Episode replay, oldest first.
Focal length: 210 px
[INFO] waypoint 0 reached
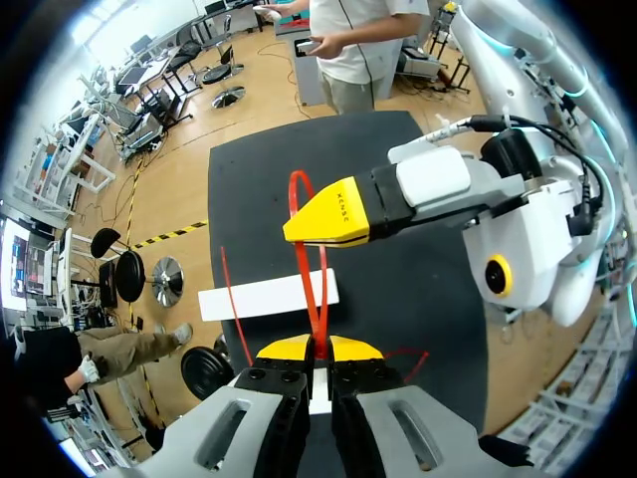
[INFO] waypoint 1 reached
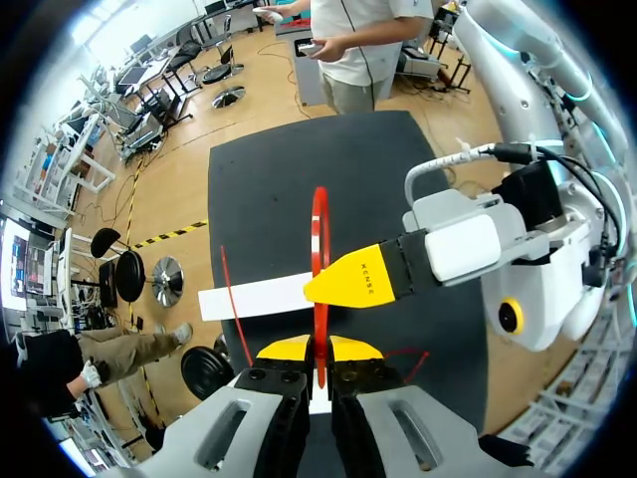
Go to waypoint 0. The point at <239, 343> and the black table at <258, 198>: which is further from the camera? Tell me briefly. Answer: It's the black table at <258, 198>.
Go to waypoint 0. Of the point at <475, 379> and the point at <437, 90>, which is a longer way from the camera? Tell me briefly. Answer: The point at <437, 90> is more distant.
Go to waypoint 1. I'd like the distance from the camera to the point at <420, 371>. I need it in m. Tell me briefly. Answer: 0.423 meters, roughly.
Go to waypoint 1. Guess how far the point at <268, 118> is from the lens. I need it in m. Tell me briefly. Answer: Somewhere near 1.538 meters.
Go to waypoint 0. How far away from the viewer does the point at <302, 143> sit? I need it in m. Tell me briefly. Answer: Around 0.558 meters.
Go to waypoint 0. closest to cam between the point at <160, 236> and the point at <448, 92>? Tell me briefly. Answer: It looks like the point at <160, 236> is nearer.
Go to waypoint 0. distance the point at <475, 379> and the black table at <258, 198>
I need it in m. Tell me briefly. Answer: Best guess: 0.811 meters.
